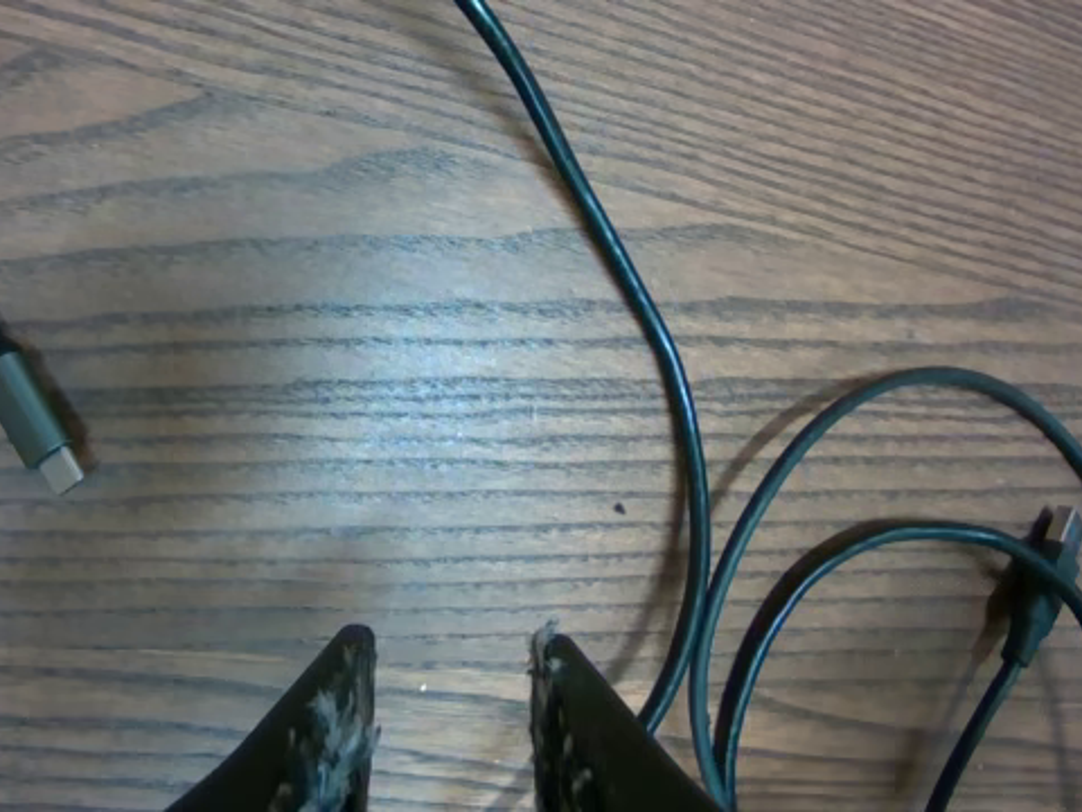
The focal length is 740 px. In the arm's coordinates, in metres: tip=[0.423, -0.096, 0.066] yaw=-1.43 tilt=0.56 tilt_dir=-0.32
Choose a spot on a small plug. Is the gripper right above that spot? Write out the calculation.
Small plug: pixel (1056, 540)
Where the gripper would land: (371, 570)
Error right in the image: about 0.196 m
Error up in the image: about 0.002 m
Image right, in the arm's axes = (cos(yaw), sin(yaw)) = (cos(-1.43), sin(-1.43)) = (0.140, -0.990)
Image up, in the arm's axes = (-sin(yaw), cos(yaw)) = (0.990, 0.140)
Move = error right * image right + error up * image up = 0.196 * (0.140, -0.990) + 0.002 * (0.990, 0.140) = (0.029, -0.194) m
Goal = tip + move = (0.423, -0.096) + (0.029, -0.194) = (0.452, -0.290) m
Length of the move = sqrt(0.029^2 + (-0.194)^2) = 0.196 m
Lined up (within 0.02 m)? 0.196 >= 0.02, so no
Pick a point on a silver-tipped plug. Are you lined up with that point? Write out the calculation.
Silver-tipped plug: pixel (14, 393)
Where the gripper would land: (371, 570)
Error right in the image: about -0.070 m
Error up in the image: about 0.037 m
Image right, in the arm's axes = (cos(yaw), sin(yaw)) = (cos(-1.43), sin(-1.43)) = (0.140, -0.990)
Image up, in the arm's axes = (-sin(yaw), cos(yaw)) = (0.990, 0.140)
Move = error right * image right + error up * image up = -0.070 * (0.140, -0.990) + 0.037 * (0.990, 0.140) = (0.027, 0.074) m
Goal = tip + move = (0.423, -0.096) + (0.027, 0.074) = (0.450, -0.022) m
Length of the move = sqrt(0.027^2 + 0.074^2) = 0.079 m
Lined up (within 0.02 m)? 0.079 >= 0.02, so no
